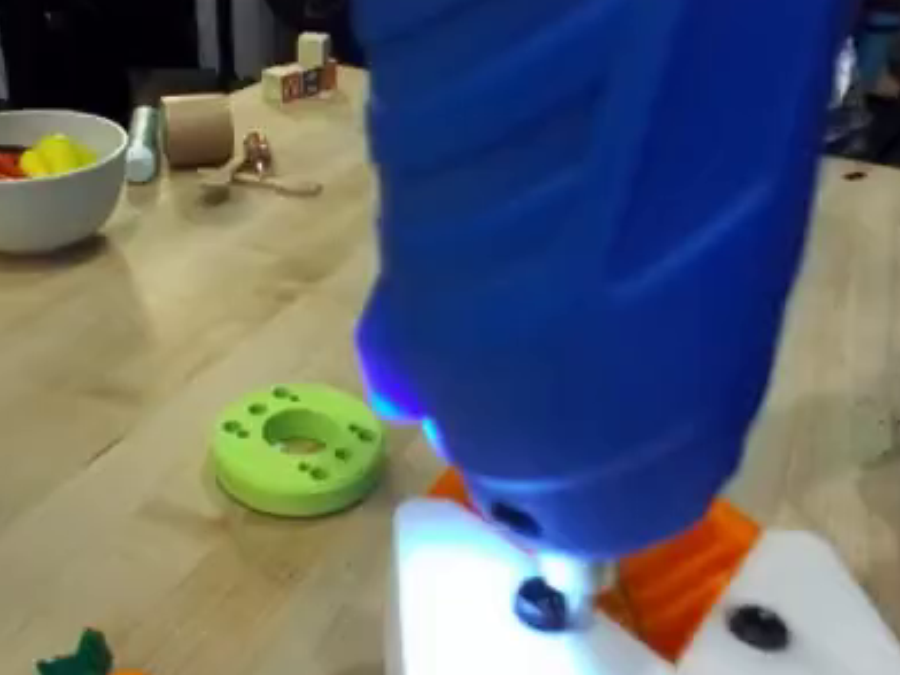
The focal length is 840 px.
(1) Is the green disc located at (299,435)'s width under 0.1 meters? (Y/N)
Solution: Y
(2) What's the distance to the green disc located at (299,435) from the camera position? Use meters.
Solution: Looks like 0.443 meters.
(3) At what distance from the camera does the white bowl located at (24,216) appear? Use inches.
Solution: About 22.1 inches from the camera.
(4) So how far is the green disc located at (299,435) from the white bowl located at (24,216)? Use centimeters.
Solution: Roughly 26.7 centimeters.
